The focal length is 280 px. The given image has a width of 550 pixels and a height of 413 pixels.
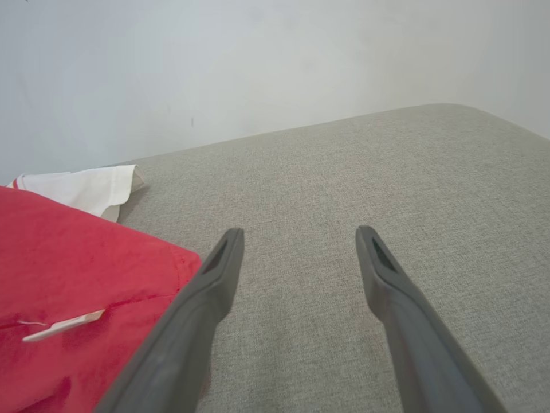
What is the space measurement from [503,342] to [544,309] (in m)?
0.035

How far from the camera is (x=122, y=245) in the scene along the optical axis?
0.655ft

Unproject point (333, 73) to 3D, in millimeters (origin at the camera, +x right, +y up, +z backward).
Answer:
(116, 260, -557)

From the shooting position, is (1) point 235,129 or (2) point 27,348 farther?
(1) point 235,129

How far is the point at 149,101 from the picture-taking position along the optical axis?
58.3cm

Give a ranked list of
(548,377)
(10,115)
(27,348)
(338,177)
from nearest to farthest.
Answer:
(548,377), (27,348), (338,177), (10,115)

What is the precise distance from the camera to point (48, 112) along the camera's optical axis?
587mm

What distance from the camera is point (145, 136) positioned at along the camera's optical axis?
2.022ft

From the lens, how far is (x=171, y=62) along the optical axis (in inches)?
21.65

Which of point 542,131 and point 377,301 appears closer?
point 377,301

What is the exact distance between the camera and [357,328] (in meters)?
0.150

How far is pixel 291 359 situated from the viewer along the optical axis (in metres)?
0.145

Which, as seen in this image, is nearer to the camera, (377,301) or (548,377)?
(377,301)

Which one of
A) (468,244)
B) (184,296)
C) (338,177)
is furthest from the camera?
(338,177)

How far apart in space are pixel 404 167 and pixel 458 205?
2.92 inches

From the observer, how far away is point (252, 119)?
60.2cm

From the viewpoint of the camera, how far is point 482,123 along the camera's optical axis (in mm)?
340

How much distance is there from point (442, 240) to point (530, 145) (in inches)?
8.08

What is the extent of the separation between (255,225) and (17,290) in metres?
0.152

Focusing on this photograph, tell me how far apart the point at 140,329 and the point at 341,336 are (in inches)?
4.39

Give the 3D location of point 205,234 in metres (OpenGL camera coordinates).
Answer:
(-0.056, -0.023, -0.239)

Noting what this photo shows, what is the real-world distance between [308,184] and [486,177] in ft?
0.539

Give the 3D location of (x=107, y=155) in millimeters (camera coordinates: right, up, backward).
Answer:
(-346, 105, -634)
